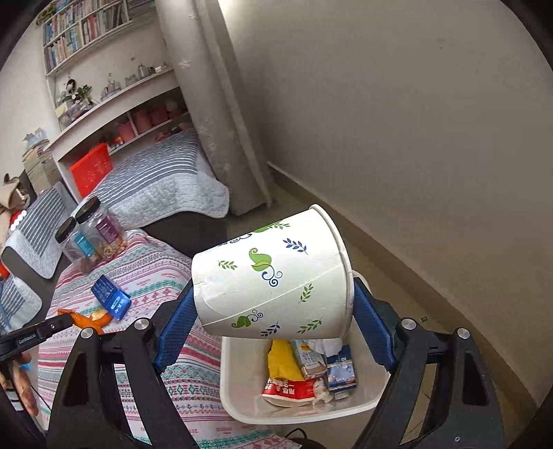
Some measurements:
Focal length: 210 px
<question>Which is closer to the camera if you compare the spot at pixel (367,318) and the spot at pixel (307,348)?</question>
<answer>the spot at pixel (367,318)</answer>
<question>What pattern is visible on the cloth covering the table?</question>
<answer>The cloth has a pattern of multicoloured stripes.</answer>
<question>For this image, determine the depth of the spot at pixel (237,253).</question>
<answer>roughly 11.0cm</answer>
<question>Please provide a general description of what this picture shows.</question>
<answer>A black gripper holds a decorated white mug above a white container of small packages, beside a cloth-covered table with jars on it, in a room with shelves, a curtain and a plain wall.</answer>
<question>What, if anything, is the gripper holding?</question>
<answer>A white mug</answer>
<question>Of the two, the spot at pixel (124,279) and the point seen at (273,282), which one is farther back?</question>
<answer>the spot at pixel (124,279)</answer>
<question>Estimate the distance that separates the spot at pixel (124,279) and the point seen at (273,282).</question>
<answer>roughly 48.2cm</answer>
